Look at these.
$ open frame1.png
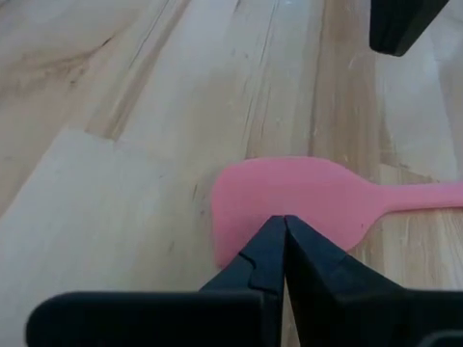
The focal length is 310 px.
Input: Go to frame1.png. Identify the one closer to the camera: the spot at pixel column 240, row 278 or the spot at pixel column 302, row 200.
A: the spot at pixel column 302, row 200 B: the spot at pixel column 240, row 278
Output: B: the spot at pixel column 240, row 278
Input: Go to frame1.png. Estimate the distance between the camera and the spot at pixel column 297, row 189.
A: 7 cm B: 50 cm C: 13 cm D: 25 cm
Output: C: 13 cm
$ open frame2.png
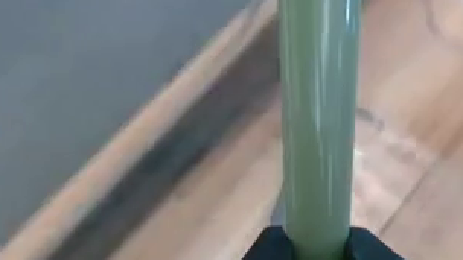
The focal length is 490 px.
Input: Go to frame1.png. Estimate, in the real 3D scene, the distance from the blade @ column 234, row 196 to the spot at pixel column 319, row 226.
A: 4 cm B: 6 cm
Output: A: 4 cm
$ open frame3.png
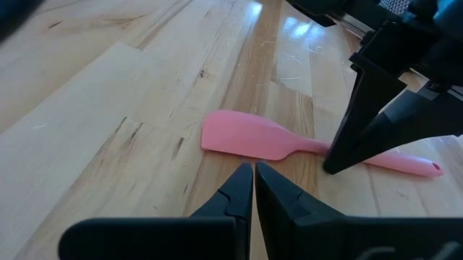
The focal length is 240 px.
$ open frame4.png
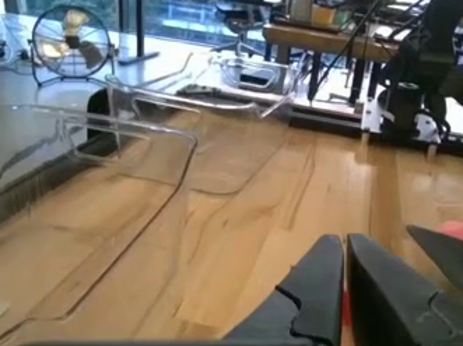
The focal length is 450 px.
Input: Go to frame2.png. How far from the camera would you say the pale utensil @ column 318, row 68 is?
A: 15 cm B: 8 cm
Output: B: 8 cm
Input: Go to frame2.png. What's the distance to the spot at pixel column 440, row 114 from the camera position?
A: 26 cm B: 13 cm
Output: A: 26 cm
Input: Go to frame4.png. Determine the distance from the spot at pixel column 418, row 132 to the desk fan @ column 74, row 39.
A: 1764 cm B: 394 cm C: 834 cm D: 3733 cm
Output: B: 394 cm
